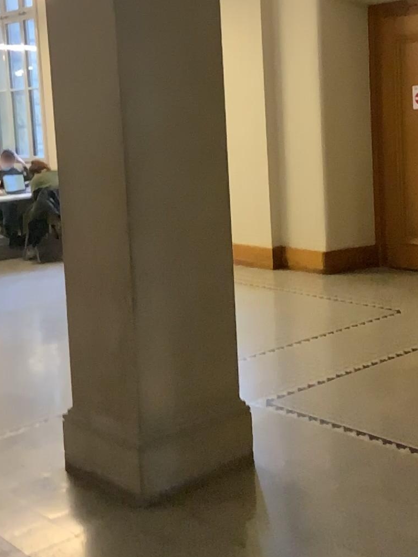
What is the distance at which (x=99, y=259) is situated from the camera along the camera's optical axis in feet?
12.2

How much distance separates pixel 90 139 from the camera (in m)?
3.59

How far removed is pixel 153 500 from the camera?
3755 mm

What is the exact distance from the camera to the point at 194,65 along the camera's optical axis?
11.9 ft

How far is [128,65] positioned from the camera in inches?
138

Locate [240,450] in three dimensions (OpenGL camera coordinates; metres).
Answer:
(0.14, -0.75, -4.02)

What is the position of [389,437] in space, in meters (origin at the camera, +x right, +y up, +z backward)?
(0.86, -0.76, -4.29)

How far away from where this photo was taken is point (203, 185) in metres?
3.74

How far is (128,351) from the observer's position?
372 cm

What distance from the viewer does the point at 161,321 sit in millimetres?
3726

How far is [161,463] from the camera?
3751mm

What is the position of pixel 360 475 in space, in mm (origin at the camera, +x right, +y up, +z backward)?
(656, -844, -3894)
